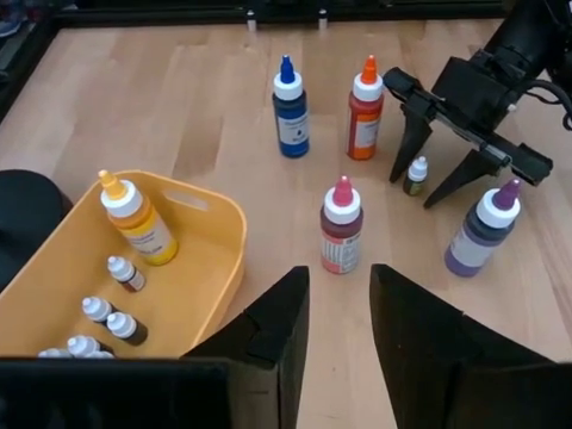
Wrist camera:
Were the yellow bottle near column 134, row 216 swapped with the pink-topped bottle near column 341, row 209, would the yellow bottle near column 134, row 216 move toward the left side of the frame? no
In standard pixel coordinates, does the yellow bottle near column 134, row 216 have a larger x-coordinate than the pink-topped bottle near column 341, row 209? no
